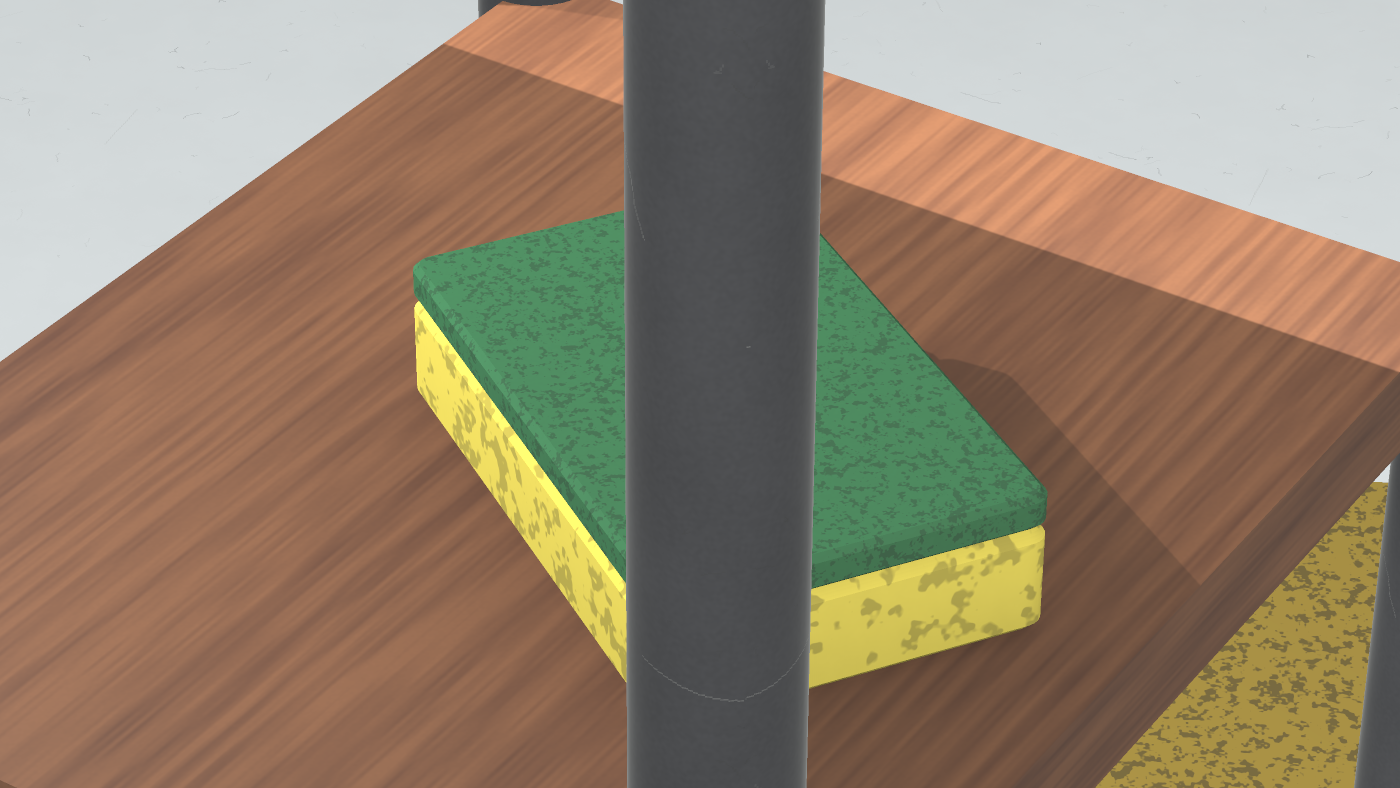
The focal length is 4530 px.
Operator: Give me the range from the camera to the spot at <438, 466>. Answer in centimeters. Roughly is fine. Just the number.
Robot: 69
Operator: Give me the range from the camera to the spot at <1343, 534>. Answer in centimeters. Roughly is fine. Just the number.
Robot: 117
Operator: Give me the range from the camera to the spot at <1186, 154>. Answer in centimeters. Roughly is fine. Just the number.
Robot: 278
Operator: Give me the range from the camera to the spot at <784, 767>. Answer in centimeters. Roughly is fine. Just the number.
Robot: 53
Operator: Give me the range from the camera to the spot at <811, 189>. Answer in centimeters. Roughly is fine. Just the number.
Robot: 49
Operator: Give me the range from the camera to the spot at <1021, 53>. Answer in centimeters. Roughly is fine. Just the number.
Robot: 287
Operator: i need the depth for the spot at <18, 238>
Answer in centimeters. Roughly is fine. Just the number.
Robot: 269
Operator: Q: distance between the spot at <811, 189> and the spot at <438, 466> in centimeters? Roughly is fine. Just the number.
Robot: 21
